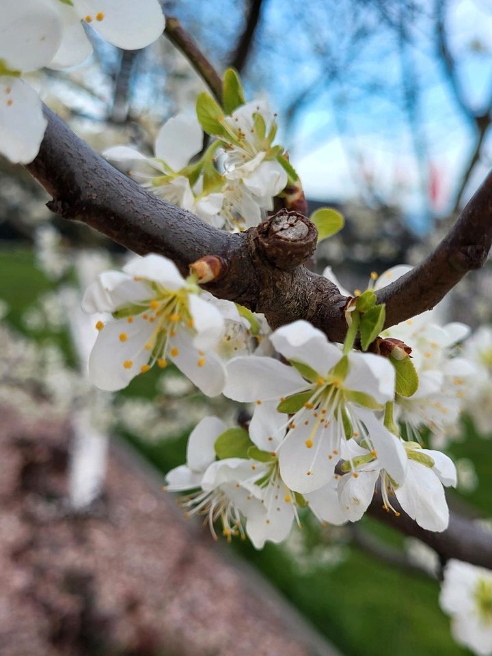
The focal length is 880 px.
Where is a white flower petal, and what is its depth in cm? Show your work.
Position in the image: (260, 379)
Edges: (227, 378), (305, 381)
Size in pixels = sqrt((305 - 227)**2 + (381 - 378)**2) = 78 px
Real size ~ 1.2 cm
Depth = focal length * real size / size in pixels = 880 * 1.2 / 78 = 13.5 cm
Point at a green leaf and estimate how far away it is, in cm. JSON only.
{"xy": [231, 91], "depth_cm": 17.1}
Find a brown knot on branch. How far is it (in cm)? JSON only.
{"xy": [287, 239], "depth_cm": 13.8}
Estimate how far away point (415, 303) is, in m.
0.137
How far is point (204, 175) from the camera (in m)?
0.173
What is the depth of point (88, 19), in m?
0.134
